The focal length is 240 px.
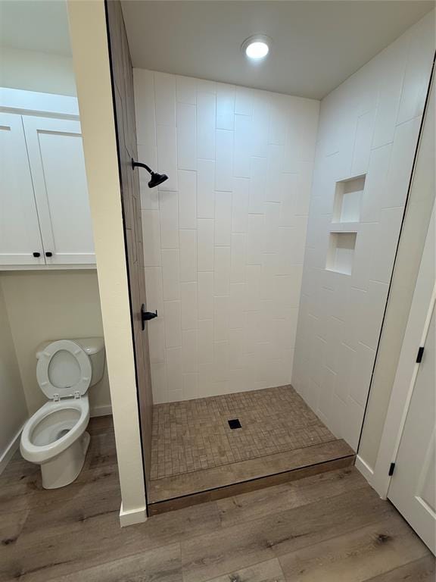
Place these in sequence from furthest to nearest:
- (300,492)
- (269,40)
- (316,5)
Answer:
(300,492), (269,40), (316,5)

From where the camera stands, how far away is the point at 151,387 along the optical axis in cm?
189

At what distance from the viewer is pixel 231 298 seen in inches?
77.1

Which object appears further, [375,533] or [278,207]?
[278,207]

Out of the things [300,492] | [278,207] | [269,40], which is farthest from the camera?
[278,207]

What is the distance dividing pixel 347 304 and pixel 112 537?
6.13 ft

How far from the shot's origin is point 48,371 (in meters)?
1.65

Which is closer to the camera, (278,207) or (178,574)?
(178,574)

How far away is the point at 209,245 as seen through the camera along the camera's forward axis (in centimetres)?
180

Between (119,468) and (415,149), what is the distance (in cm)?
212

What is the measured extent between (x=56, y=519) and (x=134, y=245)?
1551 mm

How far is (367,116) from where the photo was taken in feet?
4.50

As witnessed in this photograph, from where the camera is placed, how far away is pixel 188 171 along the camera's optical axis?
164cm

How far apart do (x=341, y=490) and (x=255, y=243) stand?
1.72 m

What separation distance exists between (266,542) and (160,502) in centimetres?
58

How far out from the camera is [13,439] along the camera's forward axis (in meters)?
1.68

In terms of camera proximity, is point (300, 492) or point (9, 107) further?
point (300, 492)

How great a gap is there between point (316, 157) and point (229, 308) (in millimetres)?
1335

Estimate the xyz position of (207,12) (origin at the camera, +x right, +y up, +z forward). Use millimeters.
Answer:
(-45, 1235, 1058)

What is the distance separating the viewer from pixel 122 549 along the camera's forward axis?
1.18 m

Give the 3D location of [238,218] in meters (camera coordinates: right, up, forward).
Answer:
(0.16, 0.55, 1.80)

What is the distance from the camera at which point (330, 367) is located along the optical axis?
176cm

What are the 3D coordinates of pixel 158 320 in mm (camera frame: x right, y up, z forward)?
(-462, -227, 1853)
